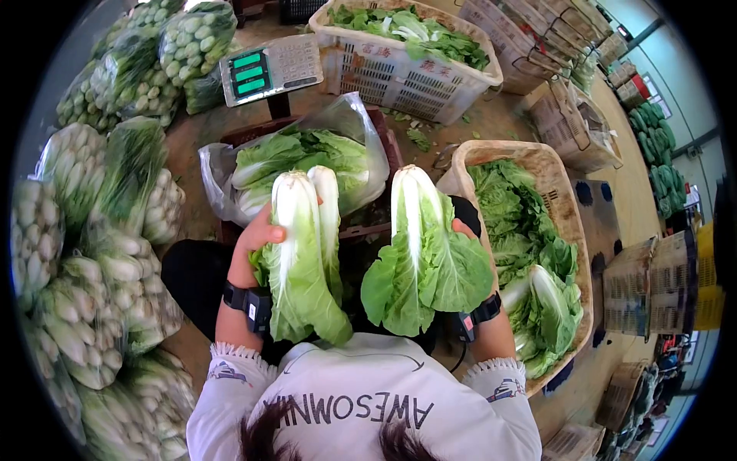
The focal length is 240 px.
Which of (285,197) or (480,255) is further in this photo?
(480,255)

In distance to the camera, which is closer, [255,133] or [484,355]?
[484,355]

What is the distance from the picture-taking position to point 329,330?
0.295 metres

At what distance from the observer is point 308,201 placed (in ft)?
0.847

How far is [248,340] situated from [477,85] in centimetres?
91.0

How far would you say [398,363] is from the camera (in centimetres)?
24.2

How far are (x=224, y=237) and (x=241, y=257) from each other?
23.1 centimetres

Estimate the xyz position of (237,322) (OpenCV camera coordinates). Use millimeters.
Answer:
(-201, 135, 291)

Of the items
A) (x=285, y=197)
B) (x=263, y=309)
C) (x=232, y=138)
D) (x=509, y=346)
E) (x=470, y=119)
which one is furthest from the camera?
(x=470, y=119)

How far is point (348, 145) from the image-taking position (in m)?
0.542

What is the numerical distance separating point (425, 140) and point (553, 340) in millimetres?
808

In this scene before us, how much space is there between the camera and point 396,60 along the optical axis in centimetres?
60.6

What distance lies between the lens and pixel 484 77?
570mm

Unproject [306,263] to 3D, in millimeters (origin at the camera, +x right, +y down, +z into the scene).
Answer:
(-75, 37, 261)

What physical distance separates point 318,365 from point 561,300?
0.549 meters

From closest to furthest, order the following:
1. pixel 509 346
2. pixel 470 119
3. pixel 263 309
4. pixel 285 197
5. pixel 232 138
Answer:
1. pixel 285 197
2. pixel 263 309
3. pixel 509 346
4. pixel 232 138
5. pixel 470 119

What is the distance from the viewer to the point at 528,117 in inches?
42.72

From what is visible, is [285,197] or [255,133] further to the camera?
[255,133]

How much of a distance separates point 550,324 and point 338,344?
0.488 meters

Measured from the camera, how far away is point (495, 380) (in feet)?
0.838

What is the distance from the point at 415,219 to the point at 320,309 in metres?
0.169

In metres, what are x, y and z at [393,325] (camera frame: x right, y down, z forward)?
(0.028, 0.127, 0.299)

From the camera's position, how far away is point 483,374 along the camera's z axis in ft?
0.930
